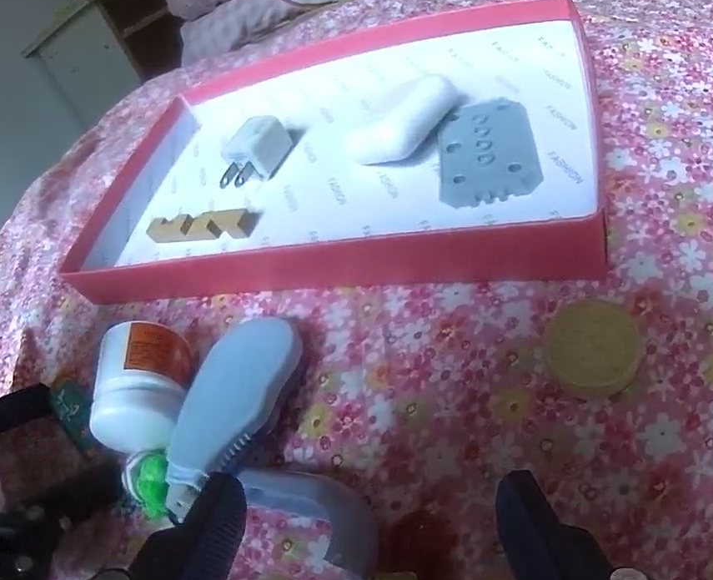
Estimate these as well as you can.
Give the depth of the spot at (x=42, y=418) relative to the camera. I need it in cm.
Looking through the camera, the spot at (x=42, y=418) is about 25cm away.
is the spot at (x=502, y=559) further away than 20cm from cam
No
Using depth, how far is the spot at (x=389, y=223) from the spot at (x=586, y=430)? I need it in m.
The direct distance between the spot at (x=389, y=223) and the spot at (x=586, y=430) works out to 0.12m.
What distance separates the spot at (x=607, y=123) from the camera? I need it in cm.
Along the camera's viewing axis, the spot at (x=607, y=123) is 21cm out.
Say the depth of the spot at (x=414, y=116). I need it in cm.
Relative to the camera, the spot at (x=414, y=116) sits at a depth of 22cm.
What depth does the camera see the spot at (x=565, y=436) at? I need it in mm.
In camera coordinates, the spot at (x=565, y=436) has a depth of 138mm.
